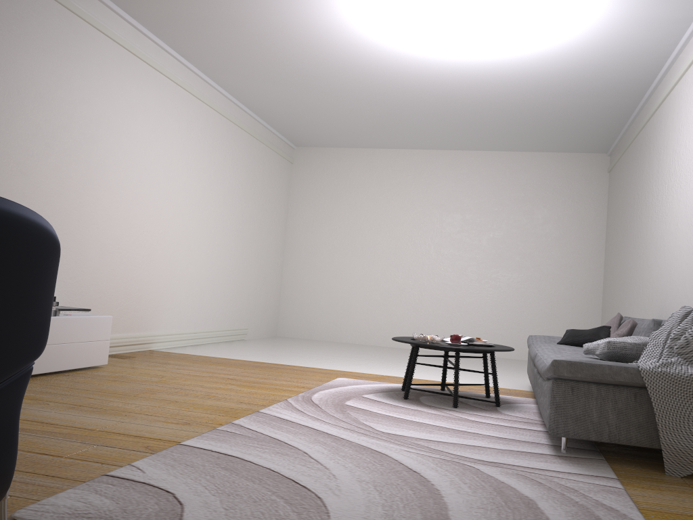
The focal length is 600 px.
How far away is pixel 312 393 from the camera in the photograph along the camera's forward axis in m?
4.35

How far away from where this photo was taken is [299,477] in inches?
92.8

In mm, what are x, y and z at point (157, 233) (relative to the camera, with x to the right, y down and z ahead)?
(-2277, -285, 6406)

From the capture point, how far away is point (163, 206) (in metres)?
6.49

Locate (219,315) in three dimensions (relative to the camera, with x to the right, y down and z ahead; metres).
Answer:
(-2.00, 0.72, 7.93)

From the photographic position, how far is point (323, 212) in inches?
393

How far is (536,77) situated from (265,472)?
17.4ft

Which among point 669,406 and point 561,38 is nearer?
point 669,406

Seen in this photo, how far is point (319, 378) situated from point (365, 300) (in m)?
4.48

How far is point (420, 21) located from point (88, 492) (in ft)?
15.1

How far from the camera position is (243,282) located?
28.1 ft

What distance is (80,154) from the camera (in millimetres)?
5195

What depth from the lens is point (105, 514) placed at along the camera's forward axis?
1.83 m

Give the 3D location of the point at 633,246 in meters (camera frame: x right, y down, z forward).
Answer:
(3.05, -0.16, 6.97)

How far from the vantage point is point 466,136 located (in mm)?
8766

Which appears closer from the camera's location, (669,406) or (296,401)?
(669,406)

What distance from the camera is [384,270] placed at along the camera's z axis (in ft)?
31.8

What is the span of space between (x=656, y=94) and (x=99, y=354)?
5.94 m

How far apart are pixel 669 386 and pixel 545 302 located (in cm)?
630

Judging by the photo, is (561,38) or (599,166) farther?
(599,166)

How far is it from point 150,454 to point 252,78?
17.8ft

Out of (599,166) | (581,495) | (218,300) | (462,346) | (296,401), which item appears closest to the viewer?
(581,495)

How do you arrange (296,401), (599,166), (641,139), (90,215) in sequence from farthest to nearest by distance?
1. (599,166)
2. (641,139)
3. (90,215)
4. (296,401)
